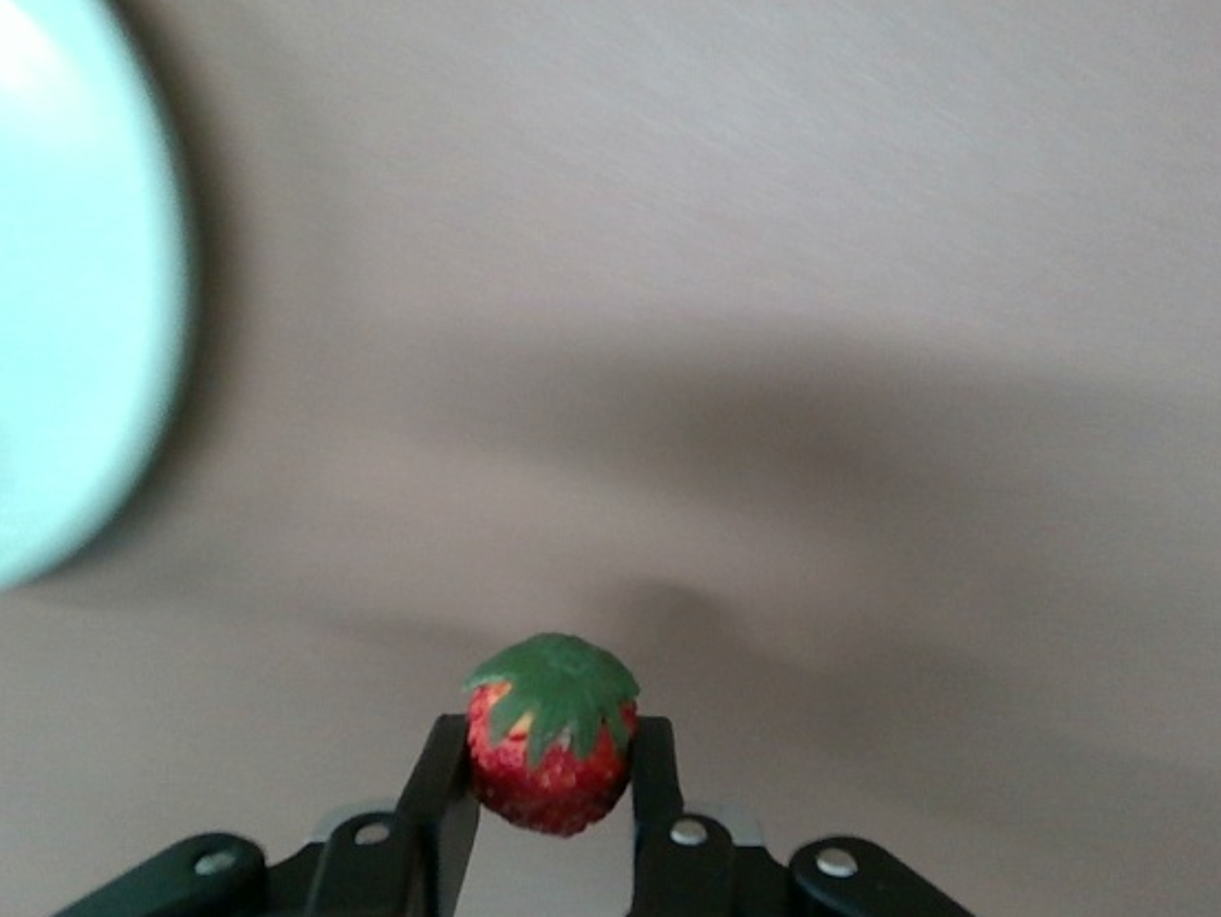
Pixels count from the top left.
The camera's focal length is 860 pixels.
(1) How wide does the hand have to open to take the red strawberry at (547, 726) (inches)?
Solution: I'd estimate 1.1 inches.
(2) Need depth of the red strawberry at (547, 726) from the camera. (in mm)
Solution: It's roughly 141 millimetres from the lens.
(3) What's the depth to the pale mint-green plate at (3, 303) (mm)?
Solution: The depth is 227 millimetres.
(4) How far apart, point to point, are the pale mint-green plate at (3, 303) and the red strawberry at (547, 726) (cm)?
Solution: roughly 19.4 centimetres
